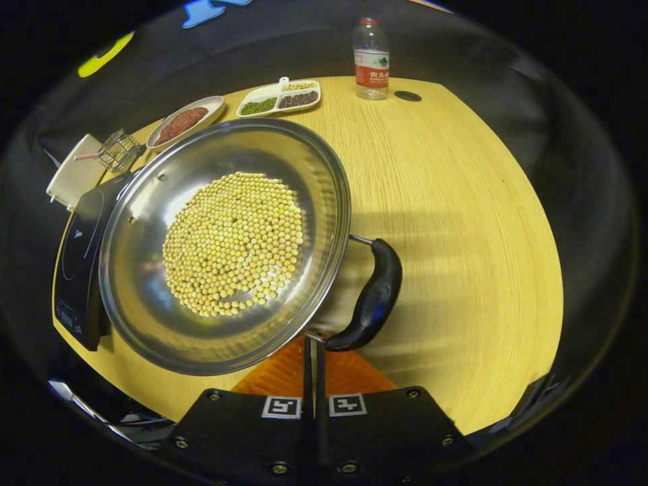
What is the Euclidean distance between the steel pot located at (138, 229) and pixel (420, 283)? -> 32.5 cm
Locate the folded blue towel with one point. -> not in view
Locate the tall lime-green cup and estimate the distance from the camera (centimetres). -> not visible
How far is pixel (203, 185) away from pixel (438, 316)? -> 30.3 cm
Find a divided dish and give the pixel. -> (278, 100)
